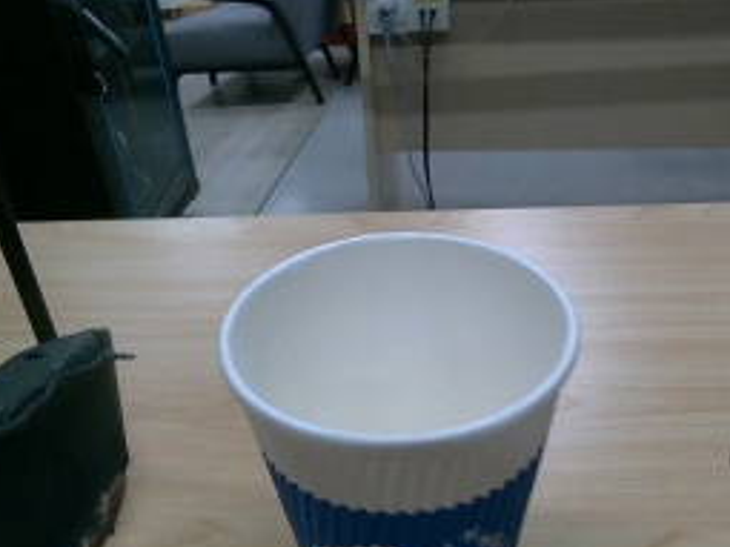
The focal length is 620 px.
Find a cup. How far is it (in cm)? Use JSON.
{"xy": [402, 336], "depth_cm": 17.8}
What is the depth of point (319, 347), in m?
0.170
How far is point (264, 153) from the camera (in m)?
2.517
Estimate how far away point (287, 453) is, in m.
0.123
